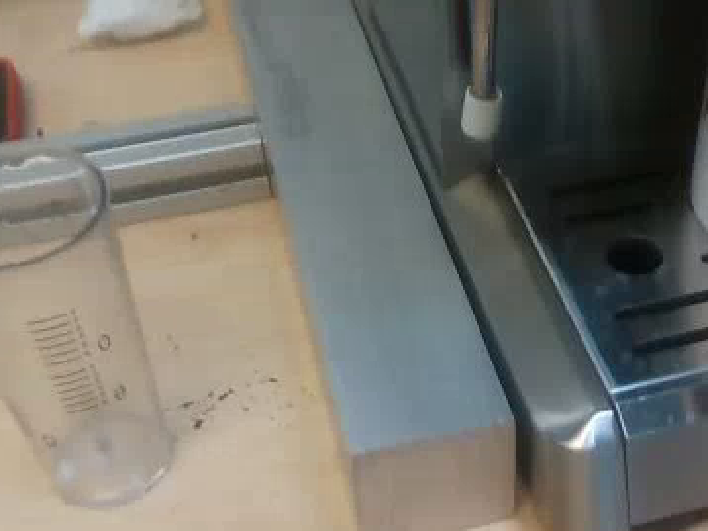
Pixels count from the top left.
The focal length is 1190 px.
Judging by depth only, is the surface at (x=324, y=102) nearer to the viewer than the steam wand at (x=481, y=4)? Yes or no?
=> no
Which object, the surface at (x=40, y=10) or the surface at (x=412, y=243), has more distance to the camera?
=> the surface at (x=40, y=10)
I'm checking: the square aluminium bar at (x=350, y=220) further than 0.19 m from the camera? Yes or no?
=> yes
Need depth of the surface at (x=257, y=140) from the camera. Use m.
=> 0.497 m
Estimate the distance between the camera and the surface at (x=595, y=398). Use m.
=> 0.342 m
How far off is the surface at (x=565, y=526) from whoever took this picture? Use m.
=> 0.355 m
